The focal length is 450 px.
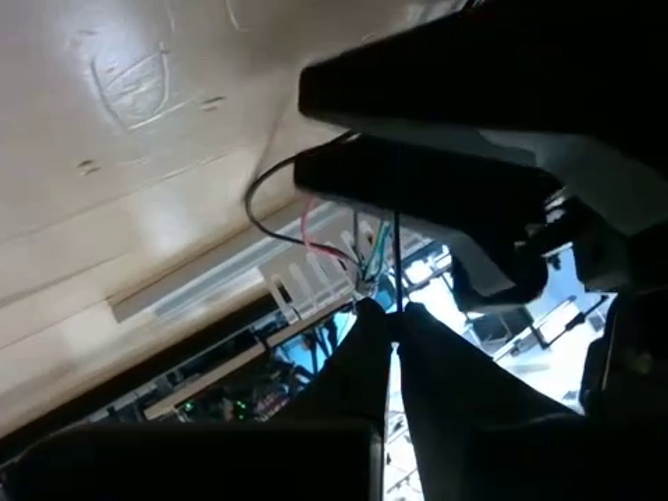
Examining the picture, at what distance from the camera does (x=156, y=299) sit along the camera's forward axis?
23.4 centimetres

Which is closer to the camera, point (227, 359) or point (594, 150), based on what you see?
point (594, 150)

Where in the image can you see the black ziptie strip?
(398, 265)

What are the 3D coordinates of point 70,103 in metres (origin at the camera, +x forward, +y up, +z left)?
(0.093, 0.030, 0.053)

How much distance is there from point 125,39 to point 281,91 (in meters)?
0.053

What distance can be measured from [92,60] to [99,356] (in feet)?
0.955

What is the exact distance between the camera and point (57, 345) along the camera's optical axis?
252 mm

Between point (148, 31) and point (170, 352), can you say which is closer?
point (148, 31)

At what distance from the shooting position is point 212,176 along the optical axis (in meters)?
0.159

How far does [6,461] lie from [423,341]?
46.3cm

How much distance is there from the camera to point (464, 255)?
13.4 centimetres

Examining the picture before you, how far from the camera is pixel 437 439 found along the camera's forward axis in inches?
2.67

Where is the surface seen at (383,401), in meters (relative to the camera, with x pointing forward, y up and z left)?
(0.062, -0.021, -0.007)

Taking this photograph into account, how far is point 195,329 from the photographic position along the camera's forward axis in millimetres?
423

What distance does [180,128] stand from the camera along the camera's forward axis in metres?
0.122

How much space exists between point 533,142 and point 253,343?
6.245 feet

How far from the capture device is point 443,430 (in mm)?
65

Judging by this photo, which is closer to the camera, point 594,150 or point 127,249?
point 594,150
